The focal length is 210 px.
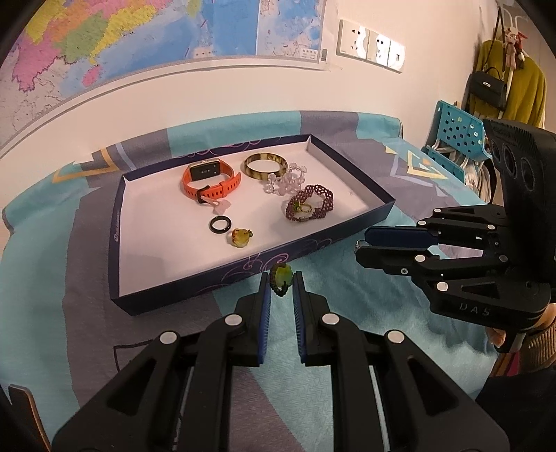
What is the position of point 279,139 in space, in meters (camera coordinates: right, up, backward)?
(0.000, 0.131, -0.314)

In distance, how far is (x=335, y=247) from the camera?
20.9 centimetres

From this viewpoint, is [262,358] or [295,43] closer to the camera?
[262,358]

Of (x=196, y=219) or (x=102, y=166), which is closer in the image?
(x=196, y=219)

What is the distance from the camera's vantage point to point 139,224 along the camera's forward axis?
0.203 metres

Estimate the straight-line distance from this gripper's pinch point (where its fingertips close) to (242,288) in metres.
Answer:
0.055

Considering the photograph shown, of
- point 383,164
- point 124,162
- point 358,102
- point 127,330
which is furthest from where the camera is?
point 358,102

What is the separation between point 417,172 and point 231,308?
1.290ft

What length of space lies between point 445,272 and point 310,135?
11.73 inches

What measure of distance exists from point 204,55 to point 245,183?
230mm

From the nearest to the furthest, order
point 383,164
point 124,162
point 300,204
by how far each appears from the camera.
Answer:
point 300,204, point 124,162, point 383,164

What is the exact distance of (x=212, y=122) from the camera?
32.5 cm

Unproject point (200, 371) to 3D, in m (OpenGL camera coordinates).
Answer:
(-0.025, -0.045, -0.051)

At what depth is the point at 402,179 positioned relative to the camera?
318 millimetres

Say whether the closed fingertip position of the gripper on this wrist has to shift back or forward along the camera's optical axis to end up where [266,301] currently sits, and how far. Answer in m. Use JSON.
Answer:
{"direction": "back", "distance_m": 0.035}

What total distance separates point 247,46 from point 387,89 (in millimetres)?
405

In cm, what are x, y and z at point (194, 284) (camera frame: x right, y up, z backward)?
(-6.4, -4.5, -14.6)

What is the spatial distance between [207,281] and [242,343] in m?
0.091

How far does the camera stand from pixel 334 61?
0.343 metres

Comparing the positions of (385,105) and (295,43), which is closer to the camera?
(295,43)

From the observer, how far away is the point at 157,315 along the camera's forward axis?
5.61 inches

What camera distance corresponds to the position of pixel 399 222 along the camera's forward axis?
0.803 feet

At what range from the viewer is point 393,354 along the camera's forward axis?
0.182 feet

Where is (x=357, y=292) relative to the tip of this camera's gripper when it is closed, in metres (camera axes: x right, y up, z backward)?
(0.069, -0.026, -0.045)

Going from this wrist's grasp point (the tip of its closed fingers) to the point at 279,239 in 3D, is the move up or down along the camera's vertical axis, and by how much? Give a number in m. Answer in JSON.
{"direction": "up", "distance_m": 0.020}

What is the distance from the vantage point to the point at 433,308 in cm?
9.2

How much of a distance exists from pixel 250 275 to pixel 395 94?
0.631 m
